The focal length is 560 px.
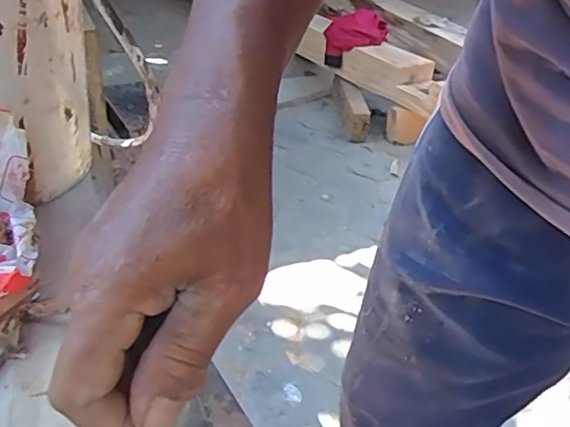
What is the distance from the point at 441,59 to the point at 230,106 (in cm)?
228.5

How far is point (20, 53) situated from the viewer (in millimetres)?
338

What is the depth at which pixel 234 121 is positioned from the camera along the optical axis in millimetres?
225

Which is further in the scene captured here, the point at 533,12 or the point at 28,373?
the point at 533,12

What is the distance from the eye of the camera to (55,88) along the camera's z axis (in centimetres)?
37.3

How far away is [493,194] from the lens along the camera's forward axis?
0.396 metres

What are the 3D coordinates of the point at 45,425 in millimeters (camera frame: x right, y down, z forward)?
(-108, 96, 242)

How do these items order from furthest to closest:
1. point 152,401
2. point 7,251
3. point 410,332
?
point 410,332, point 7,251, point 152,401

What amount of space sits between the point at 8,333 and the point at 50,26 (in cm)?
19.8

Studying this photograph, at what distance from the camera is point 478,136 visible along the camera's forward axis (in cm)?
39.5

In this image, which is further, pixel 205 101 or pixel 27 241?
pixel 27 241

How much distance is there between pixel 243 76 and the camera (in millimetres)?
233

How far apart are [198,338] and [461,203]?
259mm

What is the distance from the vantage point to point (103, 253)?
206 millimetres

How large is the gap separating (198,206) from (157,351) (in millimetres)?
58

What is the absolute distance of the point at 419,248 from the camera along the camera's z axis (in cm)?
44.3

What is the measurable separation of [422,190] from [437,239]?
0.131ft

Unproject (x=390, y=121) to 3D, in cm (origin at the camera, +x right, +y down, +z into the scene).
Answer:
(36.2, -32.1, 202.7)

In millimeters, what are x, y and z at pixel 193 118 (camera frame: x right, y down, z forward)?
(-38, -38, 227)

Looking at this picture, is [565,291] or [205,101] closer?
[205,101]

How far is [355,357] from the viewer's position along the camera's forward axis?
527 millimetres

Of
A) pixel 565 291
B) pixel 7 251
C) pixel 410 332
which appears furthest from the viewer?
pixel 410 332

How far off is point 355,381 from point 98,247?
14.66 inches
